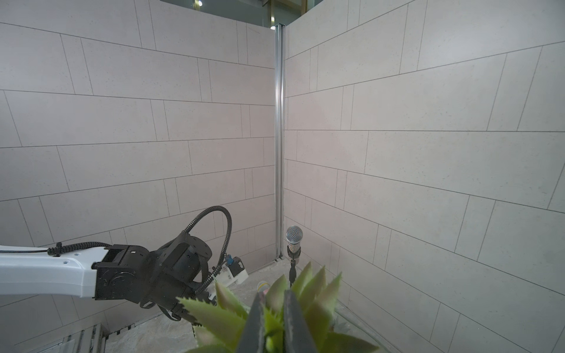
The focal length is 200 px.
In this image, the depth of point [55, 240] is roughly 56cm.
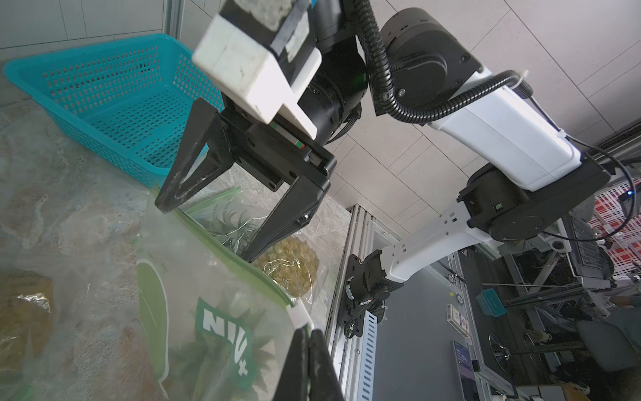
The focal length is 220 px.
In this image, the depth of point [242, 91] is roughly 9cm.
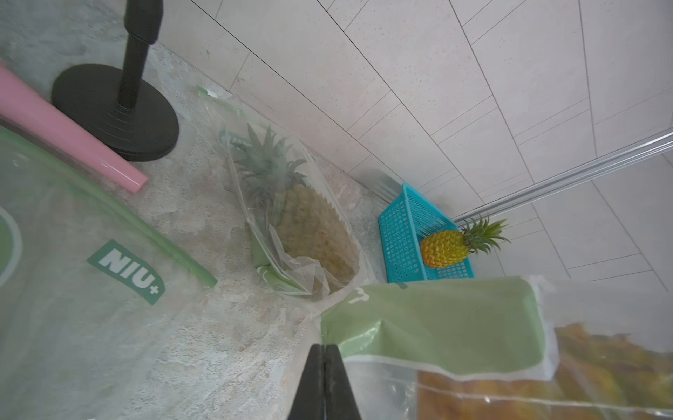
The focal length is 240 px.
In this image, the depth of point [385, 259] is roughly 56cm.
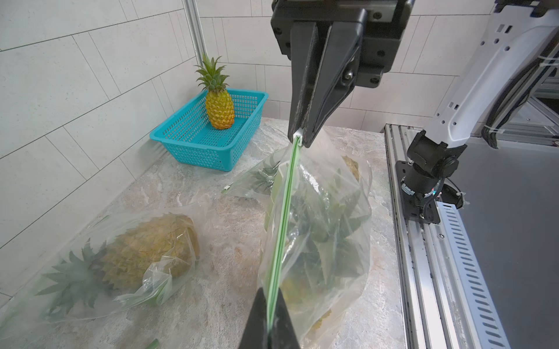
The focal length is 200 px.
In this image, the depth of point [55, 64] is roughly 39cm.
